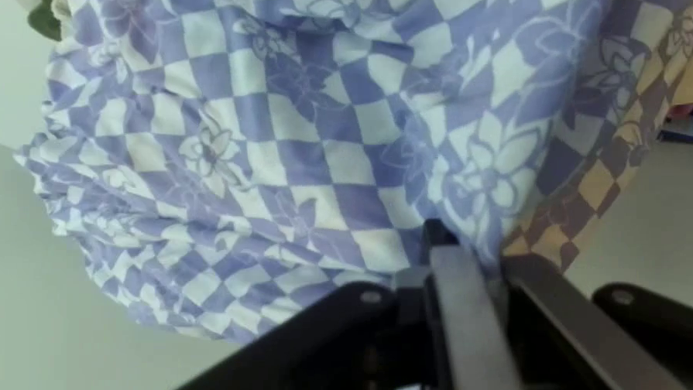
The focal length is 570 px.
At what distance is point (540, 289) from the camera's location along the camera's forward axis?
0.377ft

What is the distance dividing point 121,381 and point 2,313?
0.26 meters

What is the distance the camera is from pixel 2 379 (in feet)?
3.20

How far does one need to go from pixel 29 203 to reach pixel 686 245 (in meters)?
1.32

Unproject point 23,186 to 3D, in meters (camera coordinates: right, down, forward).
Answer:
(-0.653, -0.019, 1.161)

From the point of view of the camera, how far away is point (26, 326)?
102.3 centimetres

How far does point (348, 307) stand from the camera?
11.3 cm

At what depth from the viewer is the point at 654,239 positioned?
114.2cm

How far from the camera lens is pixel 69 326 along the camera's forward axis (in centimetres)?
102.8

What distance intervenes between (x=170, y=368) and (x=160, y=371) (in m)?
0.02

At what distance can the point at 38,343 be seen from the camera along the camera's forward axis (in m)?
1.01

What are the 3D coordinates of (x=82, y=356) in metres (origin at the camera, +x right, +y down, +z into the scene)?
(-0.459, 0.281, 1.004)

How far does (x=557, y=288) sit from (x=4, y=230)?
122.0 cm

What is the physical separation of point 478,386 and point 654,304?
4.6 centimetres

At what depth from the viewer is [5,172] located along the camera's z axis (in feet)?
3.85

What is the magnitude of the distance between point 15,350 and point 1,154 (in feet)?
1.41

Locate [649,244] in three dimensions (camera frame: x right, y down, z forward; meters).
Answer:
(0.609, 0.099, 1.138)

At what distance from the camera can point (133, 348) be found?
3.338 feet
